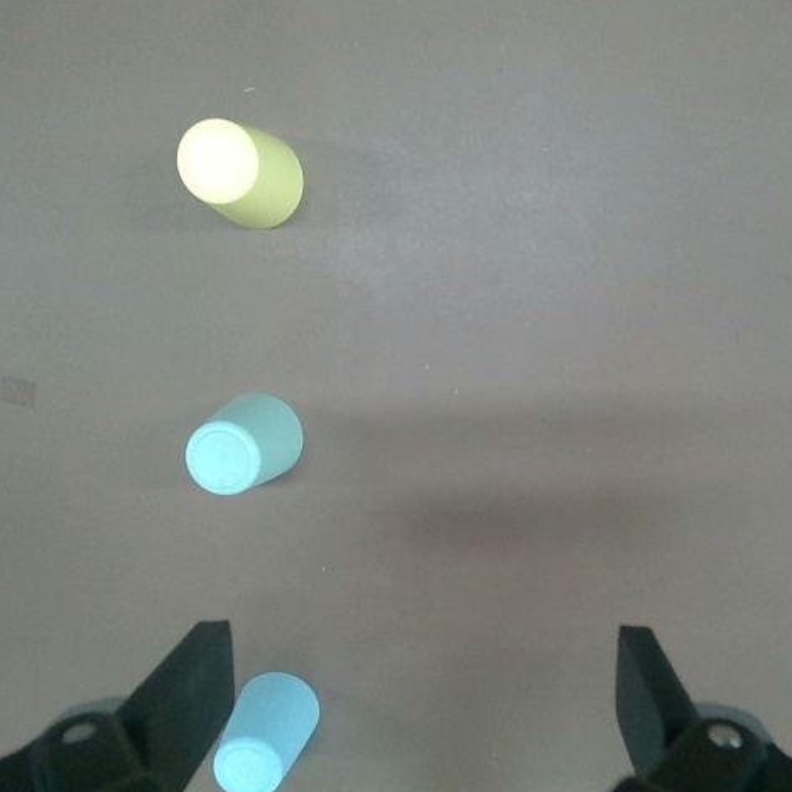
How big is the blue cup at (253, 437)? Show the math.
Real span: about 9.8 cm
Endpoints: (190, 473), (295, 415)
Span in pixels = sqrt((295 - 190)^2 + (473 - 415)^2) = 120 px
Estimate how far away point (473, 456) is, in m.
0.562
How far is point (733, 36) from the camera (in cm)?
50.4
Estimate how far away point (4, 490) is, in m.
0.574
